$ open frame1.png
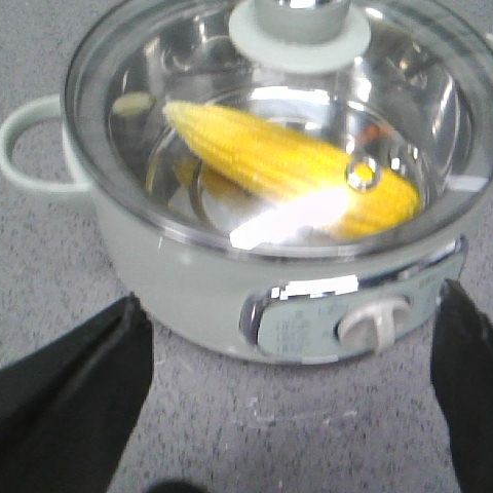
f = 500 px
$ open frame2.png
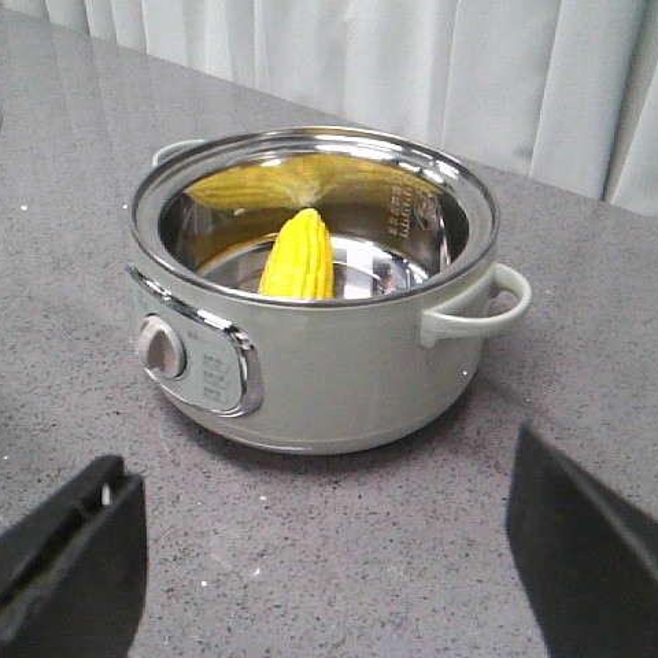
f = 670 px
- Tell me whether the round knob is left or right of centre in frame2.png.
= left
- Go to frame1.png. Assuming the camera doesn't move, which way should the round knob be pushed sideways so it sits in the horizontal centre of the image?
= left
